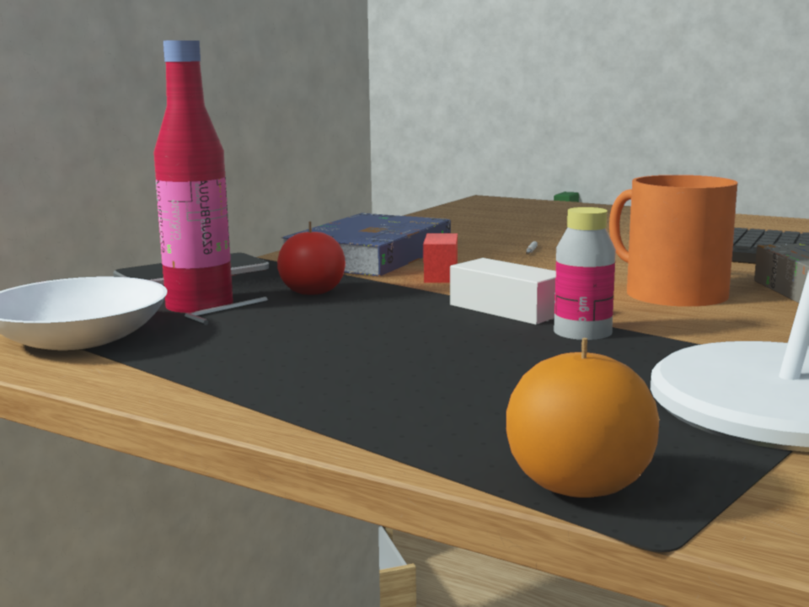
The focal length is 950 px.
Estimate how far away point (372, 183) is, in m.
3.397
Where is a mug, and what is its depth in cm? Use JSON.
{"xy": [677, 239], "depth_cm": 82.8}
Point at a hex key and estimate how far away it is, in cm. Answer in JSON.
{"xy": [222, 308], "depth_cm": 83.7}
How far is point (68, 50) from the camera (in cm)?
106.6
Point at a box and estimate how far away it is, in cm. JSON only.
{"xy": [504, 290], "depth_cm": 80.3}
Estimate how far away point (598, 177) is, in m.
3.027
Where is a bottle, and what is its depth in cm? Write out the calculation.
Pixel: (585, 276)
Endpoints: (555, 272), (614, 274)
Span in the image = sqrt((614 - 555)**2 + (274 - 272)**2) = 59 px
True span ~ 4.5 cm
Distance from the camera = focal length * true span / span in the image = 950 * 4.5 / 59 = 72.5 cm
